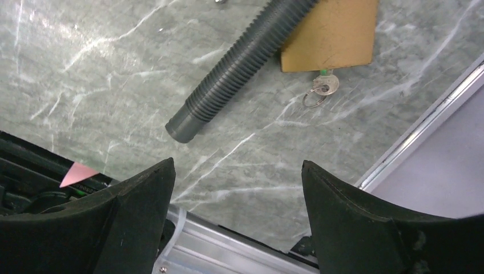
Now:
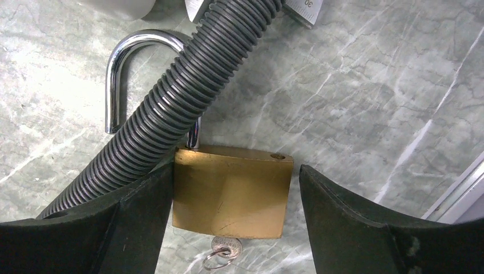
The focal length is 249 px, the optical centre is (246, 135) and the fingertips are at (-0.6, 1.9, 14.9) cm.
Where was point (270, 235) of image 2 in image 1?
[363, 61]
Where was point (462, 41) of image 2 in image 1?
out of view
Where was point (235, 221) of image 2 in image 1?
[335, 52]
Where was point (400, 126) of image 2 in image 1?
out of view
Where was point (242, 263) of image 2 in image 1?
[327, 105]
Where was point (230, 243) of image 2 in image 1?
[329, 81]
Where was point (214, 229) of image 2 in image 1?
[319, 63]
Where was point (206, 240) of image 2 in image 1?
[301, 84]
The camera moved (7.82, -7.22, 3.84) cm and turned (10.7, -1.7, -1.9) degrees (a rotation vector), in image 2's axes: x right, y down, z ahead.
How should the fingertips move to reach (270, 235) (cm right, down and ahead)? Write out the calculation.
Same point in image 1: (363, 61)
Lens distortion: small
Corrected for the turn = (363, 61) rotated by (-10.7, 1.7, 1.9) degrees = (369, 113)
Disparity in y = 113 - 235 = -122 px
Pixels from centre = 113 - 135 = -22 px
Depth = (focal length × move down - pixels from centre × move ahead) / disparity = (249 × (-7.22) - (-22) × 3.84) / (-122) = (-1797.78 - (-84.48)) / (-122) = -1713.3 / (-122) = 14.0 cm
Right of the camera = (x - centre x) × depth / focal length = (270 - 246) × 14.0 / 249 = 1.3 cm
Down from the camera = (y - centre y) × depth / focal length = (235 - 135) × 14.0 / 249 = 5.6 cm
Offset = (right, down, depth) - fingertips = (1.3, 5.6, 14.0) - (-0.6, 1.9, 14.9) = (1.9, 3.7, -0.9) cm
Would closing now pinch that exact spot? no
